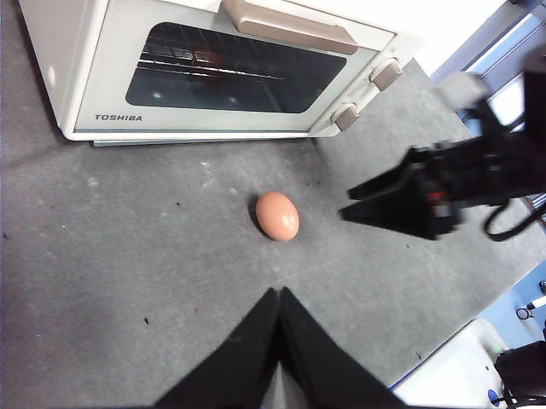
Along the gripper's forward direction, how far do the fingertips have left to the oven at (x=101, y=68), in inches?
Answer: ~7.8 in
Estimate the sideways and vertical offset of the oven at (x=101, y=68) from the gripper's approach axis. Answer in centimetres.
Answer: 13.1 cm left, 6.5 cm up
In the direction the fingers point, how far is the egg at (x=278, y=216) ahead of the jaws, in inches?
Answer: ~11.2 in
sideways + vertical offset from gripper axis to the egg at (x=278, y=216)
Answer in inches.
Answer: 0.1 in left, 3.5 in down
